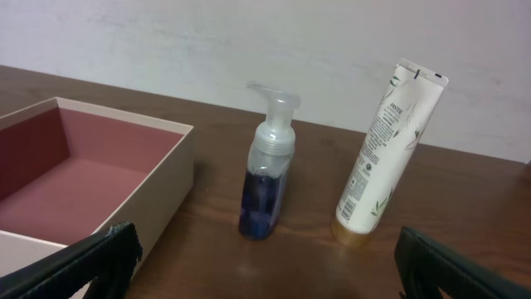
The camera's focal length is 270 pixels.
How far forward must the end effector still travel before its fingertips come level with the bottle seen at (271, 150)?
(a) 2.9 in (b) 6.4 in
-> (b)
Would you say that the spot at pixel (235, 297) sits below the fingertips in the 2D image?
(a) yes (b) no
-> (a)
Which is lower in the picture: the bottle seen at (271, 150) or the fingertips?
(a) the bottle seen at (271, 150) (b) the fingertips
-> (b)
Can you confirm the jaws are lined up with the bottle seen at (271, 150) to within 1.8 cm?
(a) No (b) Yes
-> (a)
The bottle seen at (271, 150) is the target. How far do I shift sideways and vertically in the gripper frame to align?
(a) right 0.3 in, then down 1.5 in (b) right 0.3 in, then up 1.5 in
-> (a)
